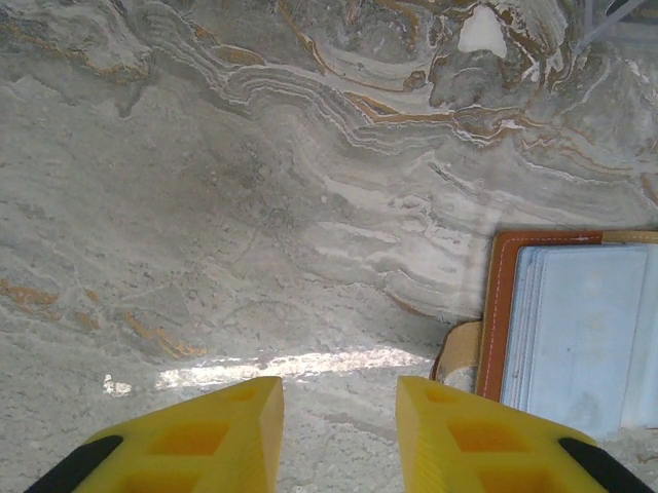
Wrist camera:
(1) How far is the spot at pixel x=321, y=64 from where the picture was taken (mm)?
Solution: 143 mm
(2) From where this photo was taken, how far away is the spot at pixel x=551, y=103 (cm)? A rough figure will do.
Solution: 17 cm
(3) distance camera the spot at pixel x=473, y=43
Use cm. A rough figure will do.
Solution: 16 cm
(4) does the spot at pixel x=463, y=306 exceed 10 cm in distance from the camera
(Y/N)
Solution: Y
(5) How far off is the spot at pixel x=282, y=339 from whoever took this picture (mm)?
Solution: 160 mm
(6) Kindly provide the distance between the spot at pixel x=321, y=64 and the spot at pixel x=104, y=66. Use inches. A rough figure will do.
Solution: 3 in
